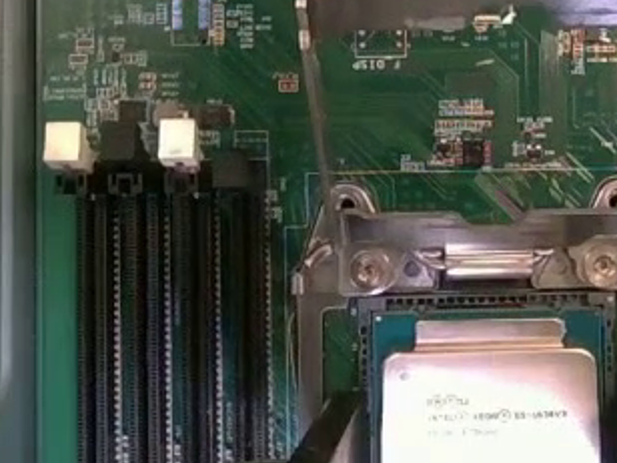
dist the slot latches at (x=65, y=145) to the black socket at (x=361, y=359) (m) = 0.069
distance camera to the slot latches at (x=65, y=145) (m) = 0.149
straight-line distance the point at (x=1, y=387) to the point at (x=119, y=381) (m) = 0.021
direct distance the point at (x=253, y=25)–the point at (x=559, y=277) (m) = 0.081
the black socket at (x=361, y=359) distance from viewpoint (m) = 0.159
